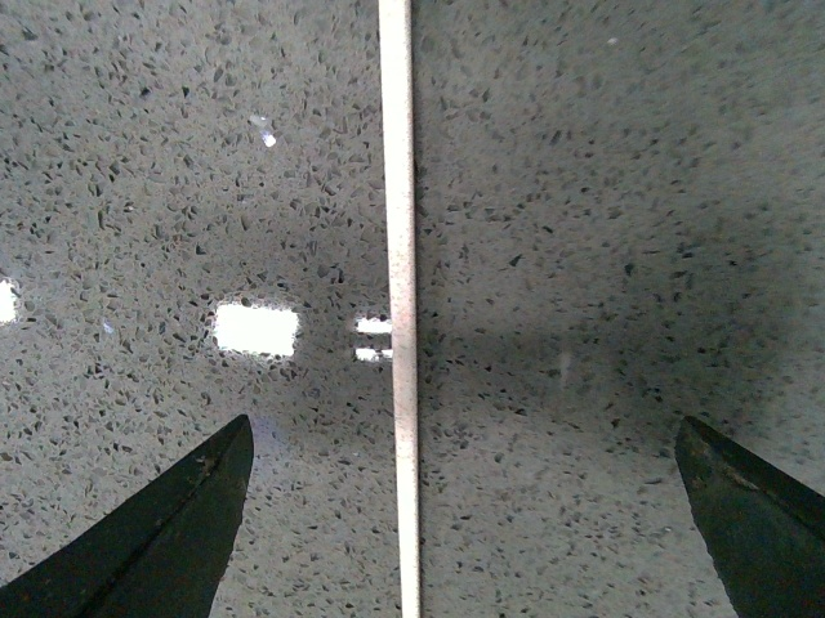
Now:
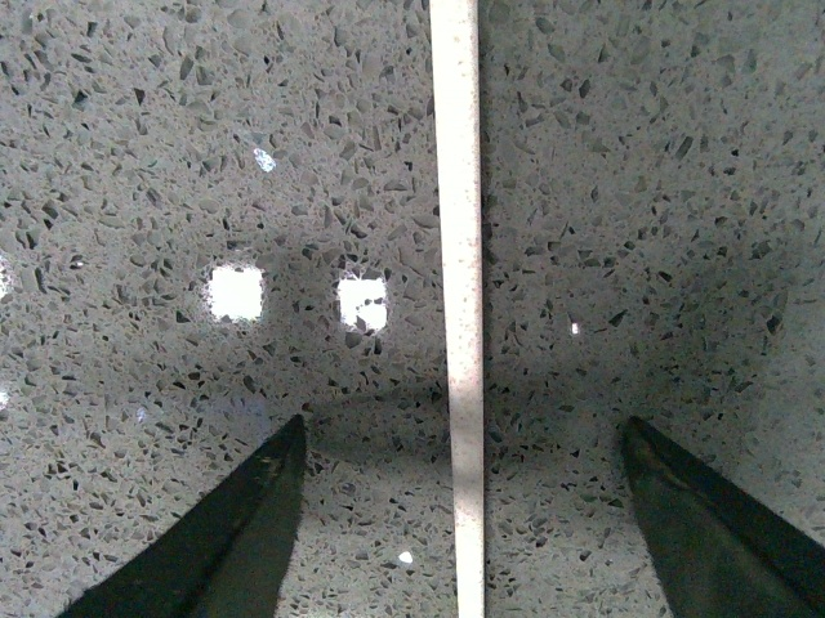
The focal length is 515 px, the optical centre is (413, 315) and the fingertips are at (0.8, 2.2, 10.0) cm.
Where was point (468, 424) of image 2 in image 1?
[403, 338]
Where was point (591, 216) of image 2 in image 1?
[493, 184]
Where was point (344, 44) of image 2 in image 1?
[325, 62]
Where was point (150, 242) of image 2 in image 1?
[182, 194]
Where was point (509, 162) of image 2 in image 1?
[436, 144]
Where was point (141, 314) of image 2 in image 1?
[170, 247]
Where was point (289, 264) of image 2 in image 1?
[280, 213]
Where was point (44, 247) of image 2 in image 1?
[107, 195]
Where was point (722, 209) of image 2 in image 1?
[585, 181]
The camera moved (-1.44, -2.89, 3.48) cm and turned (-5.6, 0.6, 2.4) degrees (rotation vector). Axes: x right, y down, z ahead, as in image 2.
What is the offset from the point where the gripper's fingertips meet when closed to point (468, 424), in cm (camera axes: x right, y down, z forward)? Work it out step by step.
Same point in image 1: (403, 338)
Lens distortion: small
With the camera's turn undone = (403, 338) rotated by (5.6, -0.6, -2.4) degrees = (398, 288)
Shift in y = 288 − 424 = -136 px
Pixels from centre = 288 − 315 = -27 px
Depth = (focal length × move down − pixels from centre × move ahead) ÷ shift = (515 × (-2.89) − (-27) × 3.48) ÷ (-136) = (-1488.35 − (-93.96)) ÷ (-136) = -1394.39 ÷ (-136) = 10.3 cm
Right of the camera = (x − centre x) × depth ÷ focal length = (468 − 413) × 10.3 ÷ 515 = 1.1 cm
Down from the camera = (y − centre y) × depth ÷ focal length = (424 − 315) × 10.3 ÷ 515 = 2.2 cm
Offset = (right, down, depth) − fingertips = (1.1, 2.2, 10.3) − (0.8, 2.2, 10.0) = (0.3, 0.0, 0.3) cm
Between the fingers? yes
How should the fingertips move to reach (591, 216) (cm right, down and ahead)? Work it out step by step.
Same point in image 1: (493, 184)
Lens distortion: small
With the camera's turn undone = (493, 184) rotated by (5.6, -0.6, -2.4) degrees = (483, 126)
Shift in x = 483 − 591 = -108 px
Pixels from centre = 483 − 413 = 70 px
Depth = (focal length × move right − pixels from centre × move ahead) ÷ shift = (515 × (-1.44) − 70 × 3.48) ÷ (-108) = (-741.6 − 243.6) ÷ (-108) = -985.2 ÷ (-108) = 9.1 cm
Right of the camera = (x − centre x) × depth ÷ focal length = (591 − 413) × 9.1 ÷ 515 = 3.1 cm
Down from the camera = (y − centre y) × depth ÷ focal length = (216 − 315) × 9.1 ÷ 515 = -1.7 cm
Offset = (right, down, depth) − fingertips = (3.1, -1.7, 9.1) − (0.8, 2.2, 10.0) = (2.3, -3.9, -0.9) cm
Between the fingers? no
